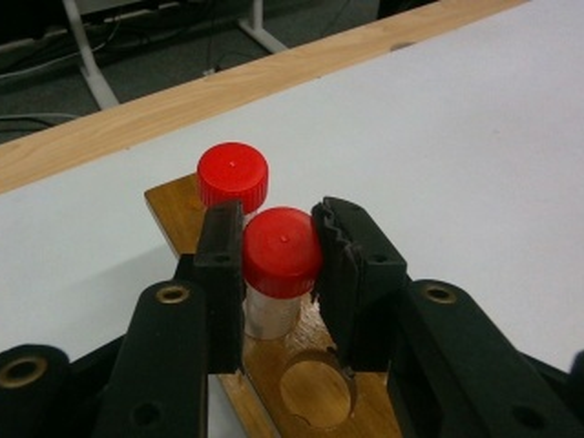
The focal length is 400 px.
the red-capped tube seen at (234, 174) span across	2 centimeters
